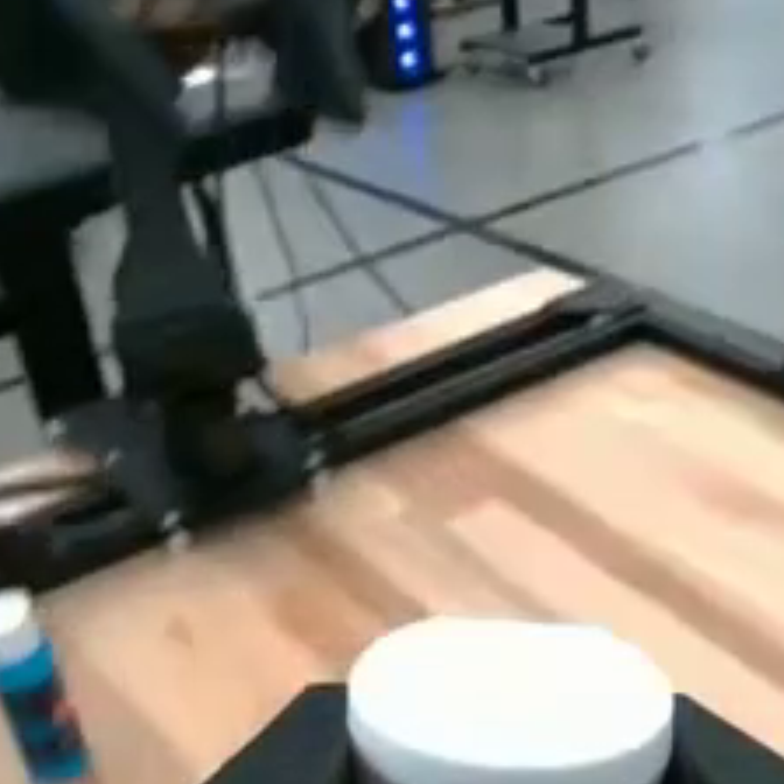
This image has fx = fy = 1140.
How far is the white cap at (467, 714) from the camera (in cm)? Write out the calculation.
Actual size ≈ 2.6 cm
Opposite edges: (350, 707), (671, 727)
Size in pixels = √((671 − 350)² + (727 − 707)²) = 322 px
Depth = focal length × actual size / size in pixels = 1140 × 2.6 / 322 = 9.2 cm
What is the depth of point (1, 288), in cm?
102.0
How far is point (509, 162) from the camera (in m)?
4.080
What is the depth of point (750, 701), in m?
0.573
